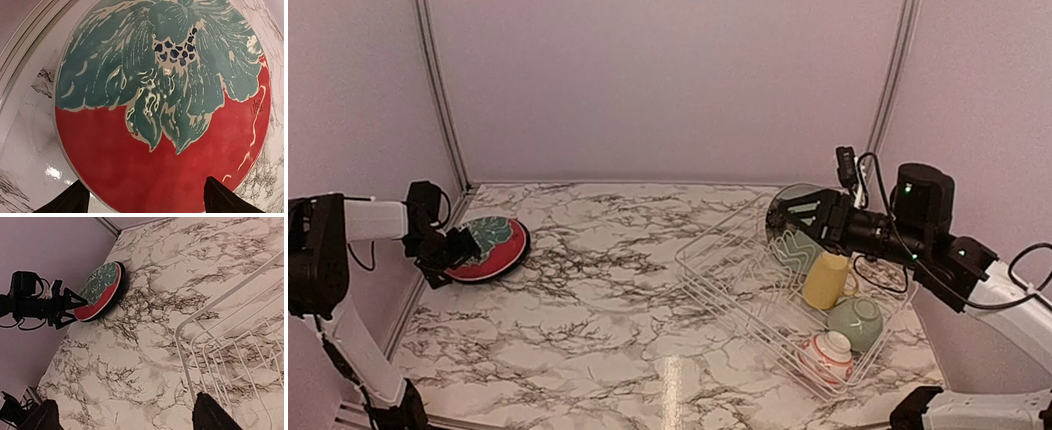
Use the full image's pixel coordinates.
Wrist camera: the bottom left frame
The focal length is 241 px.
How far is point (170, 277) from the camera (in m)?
0.587
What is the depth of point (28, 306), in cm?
62.1
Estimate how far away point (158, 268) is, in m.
0.643
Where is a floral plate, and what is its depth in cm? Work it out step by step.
Location: (101, 291)
Edges: (79, 320), (117, 261)
Apparent span = sqrt((117 - 79)^2 + (320 - 261)^2) = 70 px
Physical span ≈ 22.1 cm
Distance from the camera = focal length * physical span / apparent span = 241 * 22.1 / 70 = 76.1 cm
